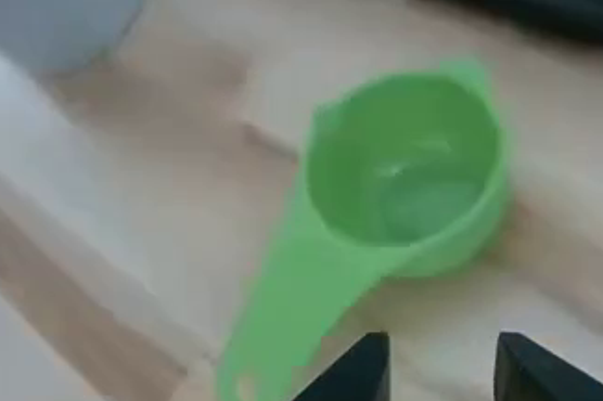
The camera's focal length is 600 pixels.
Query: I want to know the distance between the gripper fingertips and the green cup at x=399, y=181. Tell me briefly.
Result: Measured from the fingertips, the green cup at x=399, y=181 is 135 millimetres away.
